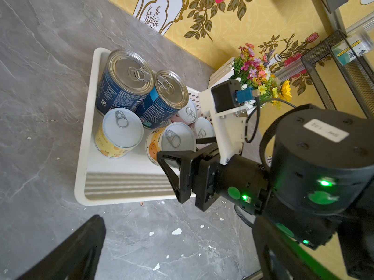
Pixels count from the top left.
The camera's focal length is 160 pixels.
[INFO] the yellow-orange label @ column 153, row 147 left/right of gripper: left
[INFO] fingertip plane to the yellow-orange label @ column 153, row 147: 0.172 meters
